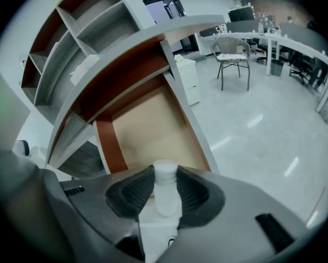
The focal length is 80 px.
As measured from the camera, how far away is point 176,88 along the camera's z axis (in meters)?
0.110

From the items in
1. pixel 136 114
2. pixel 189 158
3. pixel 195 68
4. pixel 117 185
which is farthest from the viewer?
pixel 195 68

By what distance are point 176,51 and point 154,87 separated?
3793mm

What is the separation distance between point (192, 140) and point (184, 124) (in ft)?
0.111

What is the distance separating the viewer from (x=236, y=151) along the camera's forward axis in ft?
1.799

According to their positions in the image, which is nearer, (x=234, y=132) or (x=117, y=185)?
(x=117, y=185)

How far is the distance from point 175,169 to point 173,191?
38 millimetres

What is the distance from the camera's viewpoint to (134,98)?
170mm

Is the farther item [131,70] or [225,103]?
[225,103]

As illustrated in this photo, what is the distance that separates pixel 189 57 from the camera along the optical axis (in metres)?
2.086

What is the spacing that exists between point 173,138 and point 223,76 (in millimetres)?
1687

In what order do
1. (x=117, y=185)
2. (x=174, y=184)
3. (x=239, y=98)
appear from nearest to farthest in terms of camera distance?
1. (x=117, y=185)
2. (x=174, y=184)
3. (x=239, y=98)

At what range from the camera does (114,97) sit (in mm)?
118

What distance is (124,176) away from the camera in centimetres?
7.6

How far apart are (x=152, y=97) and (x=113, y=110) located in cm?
9.5

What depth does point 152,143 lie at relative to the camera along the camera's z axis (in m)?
0.171

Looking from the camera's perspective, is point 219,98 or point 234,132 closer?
point 234,132

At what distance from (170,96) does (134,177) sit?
0.155 m

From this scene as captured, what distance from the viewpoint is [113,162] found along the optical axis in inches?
6.04

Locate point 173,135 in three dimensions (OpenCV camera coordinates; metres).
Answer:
(0.018, 0.008, 0.162)

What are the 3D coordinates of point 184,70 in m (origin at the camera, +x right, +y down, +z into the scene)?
(0.185, -0.549, 0.619)

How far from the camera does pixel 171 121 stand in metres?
0.163

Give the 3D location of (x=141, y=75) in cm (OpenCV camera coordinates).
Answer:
(-3.6, -8.6, 10.8)
